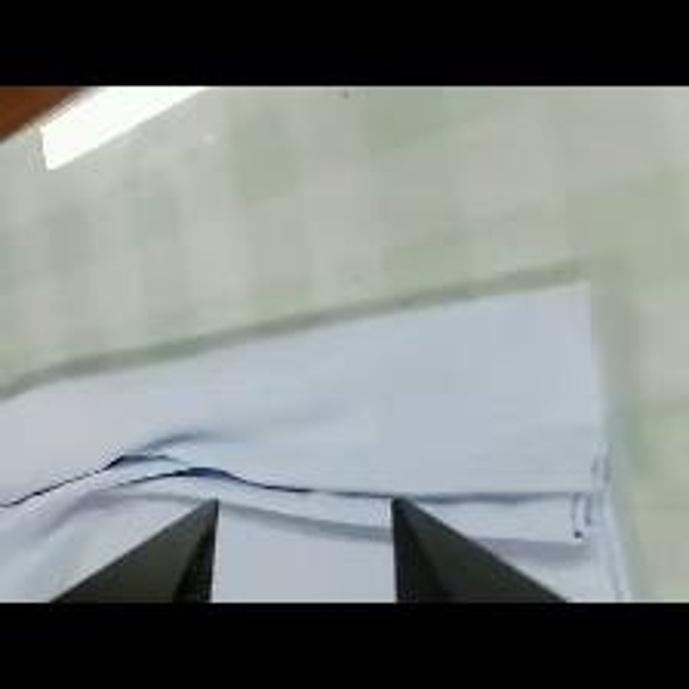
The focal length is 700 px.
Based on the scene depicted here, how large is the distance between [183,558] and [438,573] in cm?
5.5

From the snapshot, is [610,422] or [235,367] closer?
[610,422]

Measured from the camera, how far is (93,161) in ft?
1.445

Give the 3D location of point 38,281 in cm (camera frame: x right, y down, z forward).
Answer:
(-17.6, -6.8, 47.6)

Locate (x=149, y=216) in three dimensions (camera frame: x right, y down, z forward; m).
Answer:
(-0.087, -0.097, 0.410)

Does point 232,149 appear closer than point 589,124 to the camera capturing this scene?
No

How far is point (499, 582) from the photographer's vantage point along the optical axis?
0.140 m

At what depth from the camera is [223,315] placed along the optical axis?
1.243 feet

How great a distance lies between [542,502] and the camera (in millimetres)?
283

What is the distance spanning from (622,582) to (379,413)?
0.393ft

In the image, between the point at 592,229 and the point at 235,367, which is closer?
the point at 592,229

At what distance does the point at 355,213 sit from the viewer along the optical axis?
33.1 cm

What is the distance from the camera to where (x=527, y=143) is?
0.284 metres

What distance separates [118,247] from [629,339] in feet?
0.958

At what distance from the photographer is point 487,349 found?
29.5 cm

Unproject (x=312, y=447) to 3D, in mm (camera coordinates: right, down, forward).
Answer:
(6, 32, 349)

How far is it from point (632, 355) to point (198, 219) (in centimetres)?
23.2

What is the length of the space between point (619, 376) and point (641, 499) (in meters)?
0.046

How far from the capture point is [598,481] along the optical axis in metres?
0.272

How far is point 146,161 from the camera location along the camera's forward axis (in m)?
0.411

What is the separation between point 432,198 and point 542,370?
9.0 cm
